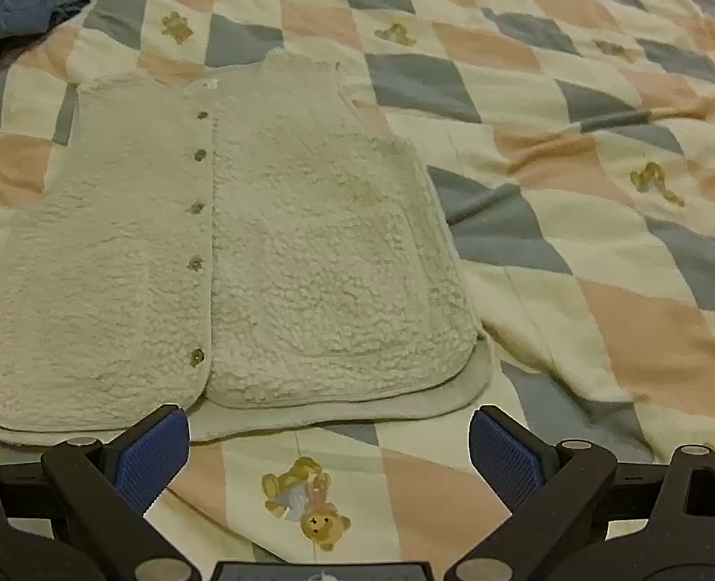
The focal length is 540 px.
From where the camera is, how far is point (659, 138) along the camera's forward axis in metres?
0.60

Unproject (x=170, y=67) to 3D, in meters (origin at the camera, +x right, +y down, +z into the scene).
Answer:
(-0.279, -0.340, 0.735)

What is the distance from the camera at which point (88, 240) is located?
53.4cm

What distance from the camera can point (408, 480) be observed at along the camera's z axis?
1.274 ft

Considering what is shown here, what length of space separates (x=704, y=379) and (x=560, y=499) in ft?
1.54

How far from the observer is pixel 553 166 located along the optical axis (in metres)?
0.59

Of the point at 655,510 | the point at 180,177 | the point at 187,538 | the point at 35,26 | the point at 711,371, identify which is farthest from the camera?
the point at 35,26

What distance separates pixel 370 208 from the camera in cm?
54.0

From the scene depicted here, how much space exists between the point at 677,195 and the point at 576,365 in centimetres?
28.4

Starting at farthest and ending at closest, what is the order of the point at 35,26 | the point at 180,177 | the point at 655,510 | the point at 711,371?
the point at 35,26
the point at 180,177
the point at 711,371
the point at 655,510

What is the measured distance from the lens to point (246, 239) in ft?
1.70

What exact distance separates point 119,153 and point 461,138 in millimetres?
424

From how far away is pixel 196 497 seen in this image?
1.280 feet

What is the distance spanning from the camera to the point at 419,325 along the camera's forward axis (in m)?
0.47

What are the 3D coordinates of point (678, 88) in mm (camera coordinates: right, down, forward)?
(481, -298, 663)

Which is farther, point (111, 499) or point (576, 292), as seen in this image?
point (576, 292)

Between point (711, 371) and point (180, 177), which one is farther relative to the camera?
point (180, 177)

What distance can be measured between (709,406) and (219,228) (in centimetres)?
50.7

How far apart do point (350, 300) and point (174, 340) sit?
15.9 cm

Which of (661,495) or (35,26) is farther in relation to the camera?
(35,26)

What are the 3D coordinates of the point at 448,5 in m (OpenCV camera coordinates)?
(0.159, -0.483, 0.820)

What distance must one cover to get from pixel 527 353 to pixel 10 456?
475 mm

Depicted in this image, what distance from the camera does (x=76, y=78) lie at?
711 millimetres
